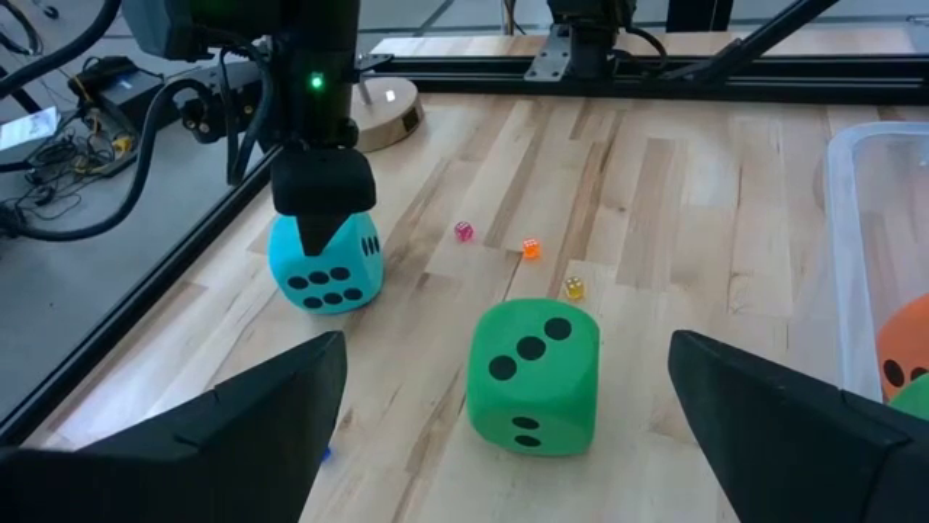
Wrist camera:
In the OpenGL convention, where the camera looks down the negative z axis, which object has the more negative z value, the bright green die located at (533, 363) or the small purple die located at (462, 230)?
The small purple die
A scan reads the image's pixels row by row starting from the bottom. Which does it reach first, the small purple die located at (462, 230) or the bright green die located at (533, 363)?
The bright green die
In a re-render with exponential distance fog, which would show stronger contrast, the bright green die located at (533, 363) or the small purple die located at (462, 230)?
The bright green die
